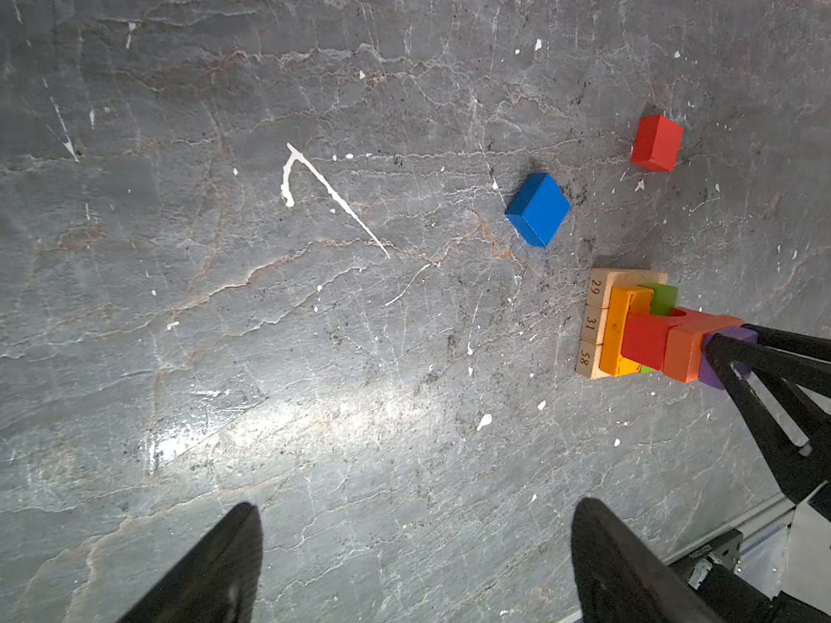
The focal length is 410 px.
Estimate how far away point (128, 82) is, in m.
0.150
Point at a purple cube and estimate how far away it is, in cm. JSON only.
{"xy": [741, 333], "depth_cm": 24.8}
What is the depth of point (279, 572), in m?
0.219
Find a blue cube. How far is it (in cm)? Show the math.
Location: (540, 207)
Edge pixels: (517, 194), (561, 224)
Span in pixels = sqrt((561 - 517)^2 + (224 - 194)^2) = 53 px
Actual span: about 3.2 cm
Depth = focal length * actual span / span in pixels = 410 * 3.2 / 53 = 24.8 cm
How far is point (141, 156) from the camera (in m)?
0.156
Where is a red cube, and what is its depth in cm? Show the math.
Location: (659, 135)
Edge pixels: (635, 138), (679, 149)
Span in pixels = sqrt((679 - 635)^2 + (149 - 138)^2) = 45 px
Actual span: about 3.3 cm
Depth = focal length * actual span / span in pixels = 410 * 3.3 / 45 = 30.1 cm
